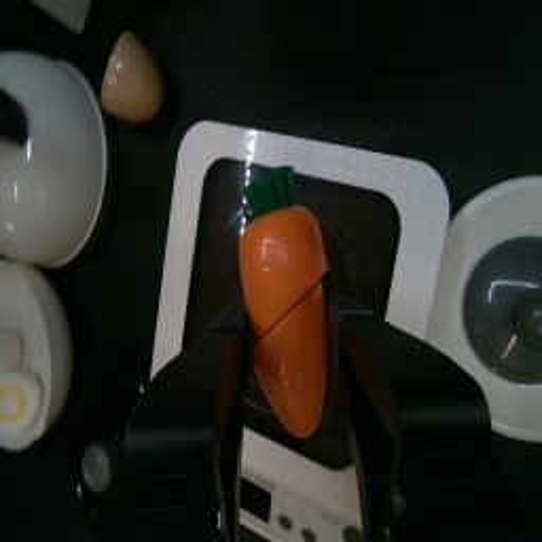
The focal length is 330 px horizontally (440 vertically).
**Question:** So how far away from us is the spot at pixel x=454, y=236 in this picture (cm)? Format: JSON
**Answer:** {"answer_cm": 17.3}

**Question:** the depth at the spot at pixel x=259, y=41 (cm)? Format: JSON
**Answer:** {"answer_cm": 21.0}

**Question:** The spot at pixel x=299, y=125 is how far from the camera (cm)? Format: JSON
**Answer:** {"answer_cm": 20.2}

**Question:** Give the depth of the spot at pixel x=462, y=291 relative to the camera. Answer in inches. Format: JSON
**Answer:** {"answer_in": 6.9}

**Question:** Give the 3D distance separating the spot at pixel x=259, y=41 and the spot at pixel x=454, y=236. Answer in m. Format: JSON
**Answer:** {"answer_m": 0.146}

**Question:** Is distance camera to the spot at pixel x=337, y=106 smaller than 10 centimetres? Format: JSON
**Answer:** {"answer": false}

